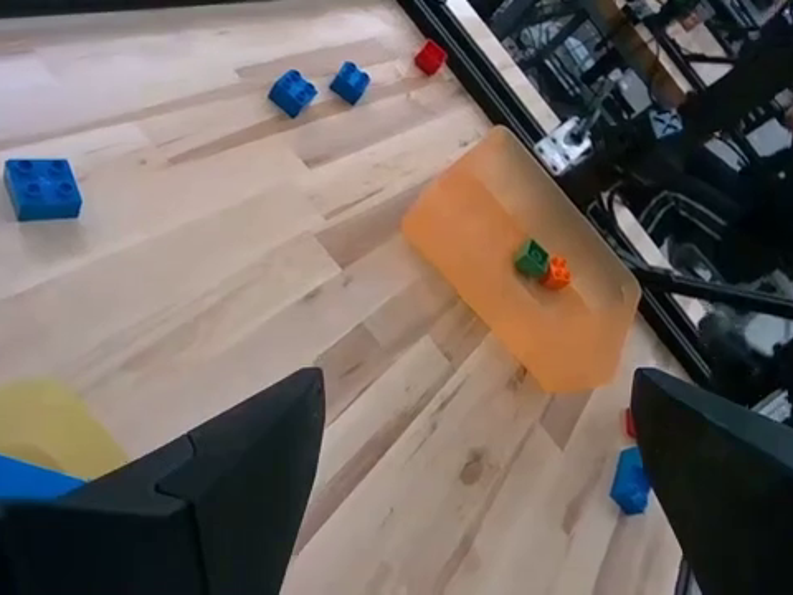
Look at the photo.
Can you tell me the distance from the gripper's fingers to the blue block located at (40, 179)? Tell me briefly. Answer: Something like 33.9 centimeters.
